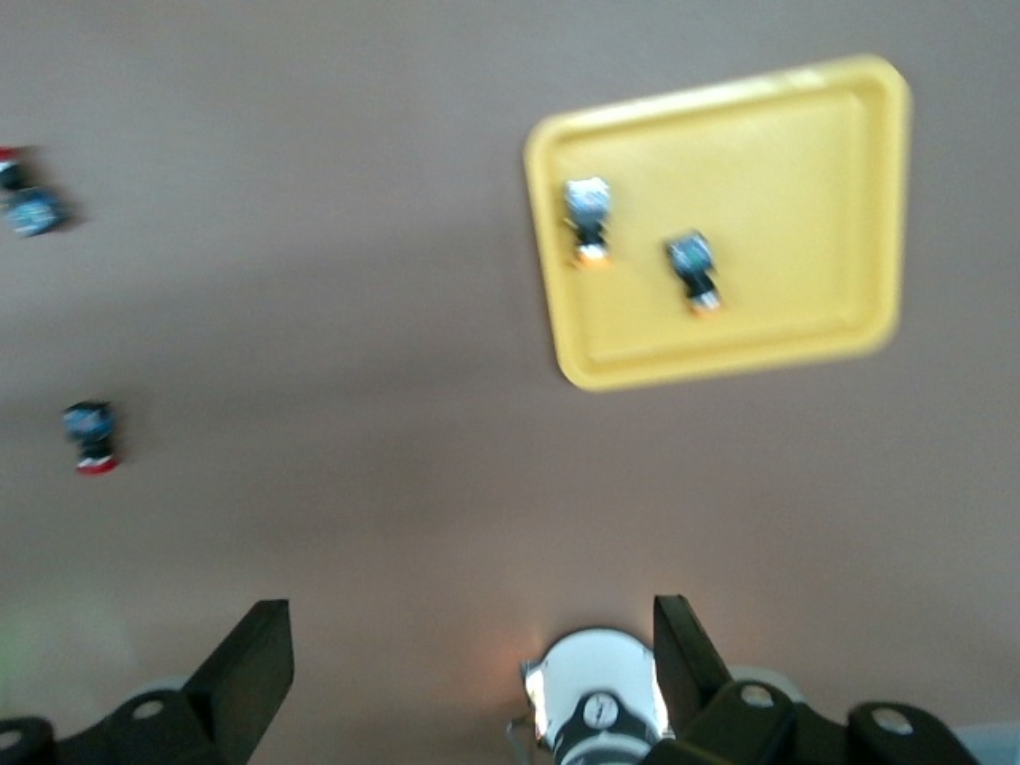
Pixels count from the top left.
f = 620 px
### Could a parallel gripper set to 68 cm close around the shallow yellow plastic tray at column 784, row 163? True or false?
True

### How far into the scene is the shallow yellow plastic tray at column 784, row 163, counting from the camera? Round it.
~0.58 m

